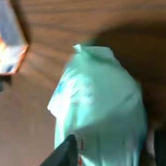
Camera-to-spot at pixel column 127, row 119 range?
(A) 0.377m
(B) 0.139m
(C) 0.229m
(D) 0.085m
(D) 0.085m
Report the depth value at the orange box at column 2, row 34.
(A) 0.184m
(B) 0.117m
(A) 0.184m
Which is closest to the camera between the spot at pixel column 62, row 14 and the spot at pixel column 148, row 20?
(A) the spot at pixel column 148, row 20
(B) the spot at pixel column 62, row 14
(A) the spot at pixel column 148, row 20
